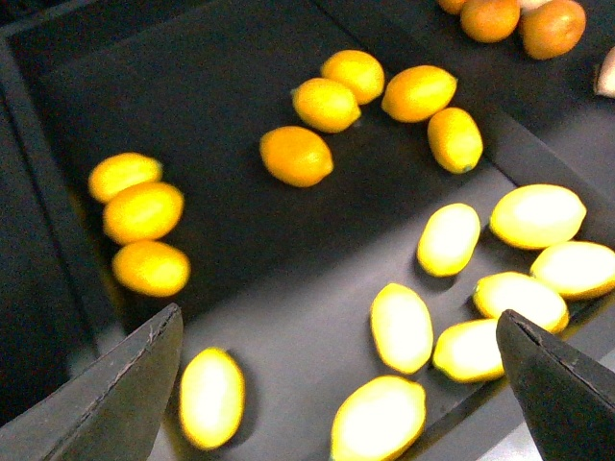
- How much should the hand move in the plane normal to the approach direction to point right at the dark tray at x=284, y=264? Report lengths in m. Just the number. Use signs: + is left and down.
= +0.035, +0.177
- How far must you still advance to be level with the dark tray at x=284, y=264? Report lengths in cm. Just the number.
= 28.5
